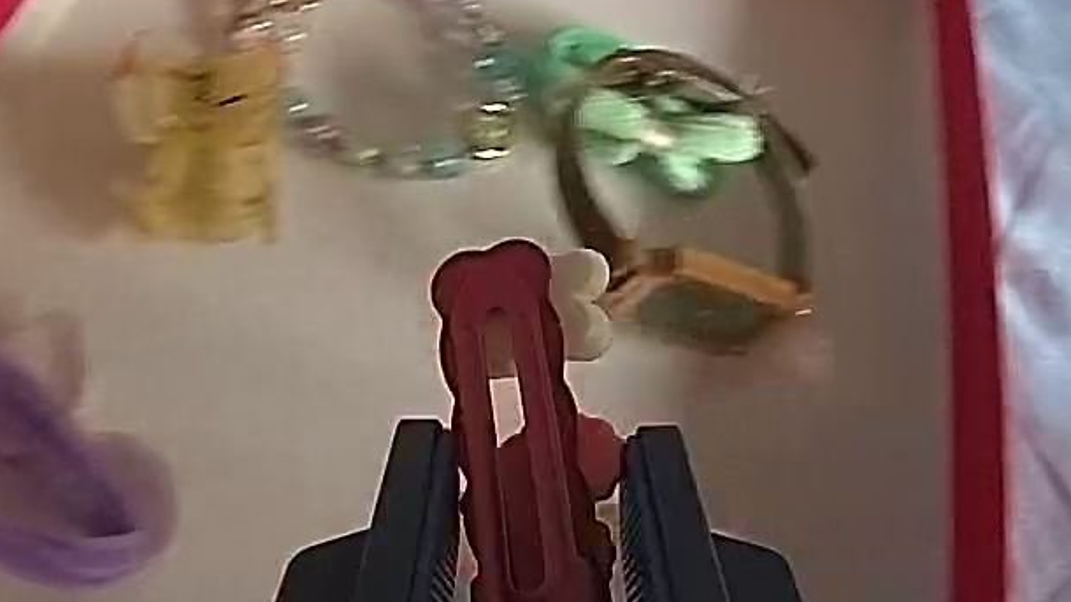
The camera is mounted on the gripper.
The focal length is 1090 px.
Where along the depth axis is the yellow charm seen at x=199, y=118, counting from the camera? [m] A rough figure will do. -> 0.19 m
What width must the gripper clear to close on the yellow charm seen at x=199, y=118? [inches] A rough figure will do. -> 1 in
